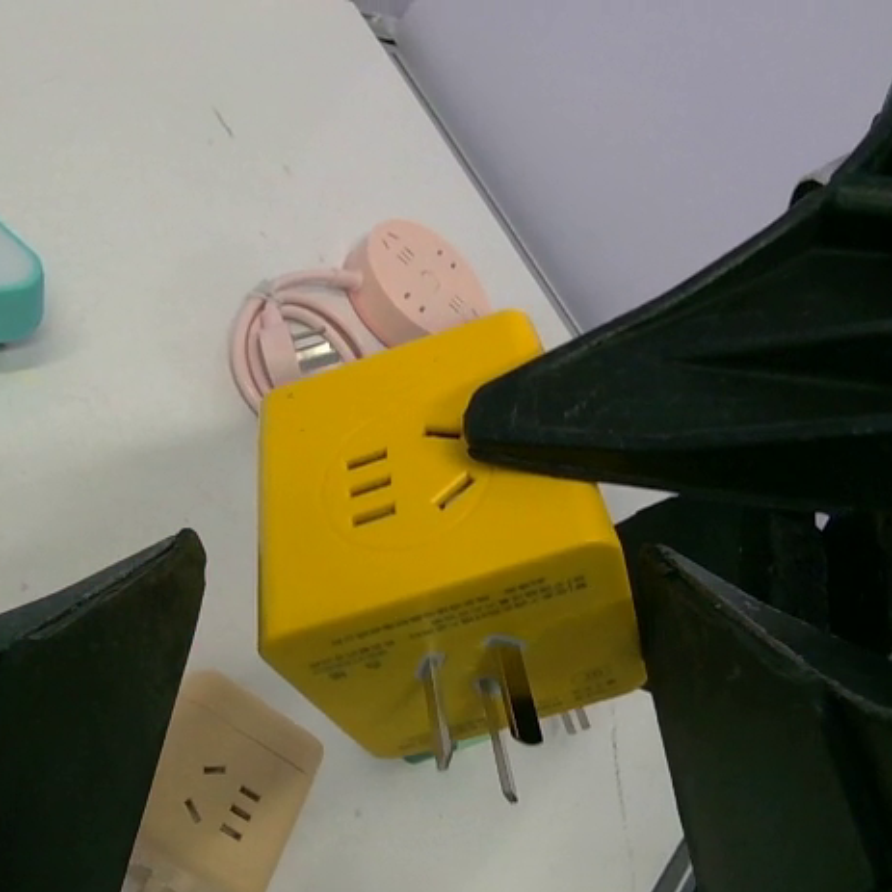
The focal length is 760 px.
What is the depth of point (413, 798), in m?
0.344
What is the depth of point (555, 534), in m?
0.111
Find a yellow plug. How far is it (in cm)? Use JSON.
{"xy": [438, 582], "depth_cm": 11.2}
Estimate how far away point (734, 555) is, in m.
0.180
